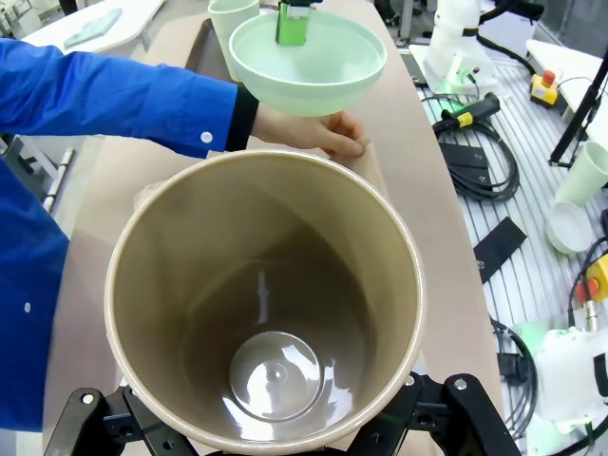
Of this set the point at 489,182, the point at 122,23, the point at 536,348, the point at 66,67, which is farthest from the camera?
the point at 122,23

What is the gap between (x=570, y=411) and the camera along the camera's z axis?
1.127 feet

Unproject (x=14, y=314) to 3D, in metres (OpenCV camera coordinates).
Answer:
(-0.360, 0.101, 0.326)

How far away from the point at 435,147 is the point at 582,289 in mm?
387

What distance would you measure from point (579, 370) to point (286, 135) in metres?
0.50

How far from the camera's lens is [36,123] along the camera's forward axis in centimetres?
30.8

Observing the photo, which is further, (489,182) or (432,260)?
(489,182)

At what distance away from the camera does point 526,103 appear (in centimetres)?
75.9

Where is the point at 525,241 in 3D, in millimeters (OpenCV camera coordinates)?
(443, 12, 566)

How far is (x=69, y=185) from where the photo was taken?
5.633 feet

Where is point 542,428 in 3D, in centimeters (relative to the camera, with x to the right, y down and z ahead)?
(39.2, 30.8, 38.5)

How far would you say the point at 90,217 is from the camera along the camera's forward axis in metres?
0.49

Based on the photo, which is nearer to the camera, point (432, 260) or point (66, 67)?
point (66, 67)

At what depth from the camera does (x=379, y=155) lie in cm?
50.5

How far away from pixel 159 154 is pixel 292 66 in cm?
36.1

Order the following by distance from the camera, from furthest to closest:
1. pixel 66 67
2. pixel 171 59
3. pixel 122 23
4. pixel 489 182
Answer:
pixel 122 23 > pixel 171 59 > pixel 489 182 > pixel 66 67

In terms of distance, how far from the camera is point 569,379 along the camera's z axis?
1.134 ft

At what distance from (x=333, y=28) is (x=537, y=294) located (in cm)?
55.7

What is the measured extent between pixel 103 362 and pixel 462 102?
3.029ft

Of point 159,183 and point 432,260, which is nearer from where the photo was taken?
point 432,260

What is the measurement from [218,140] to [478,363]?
1.291ft

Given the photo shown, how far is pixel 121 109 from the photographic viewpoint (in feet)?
1.08

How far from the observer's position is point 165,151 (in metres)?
0.54
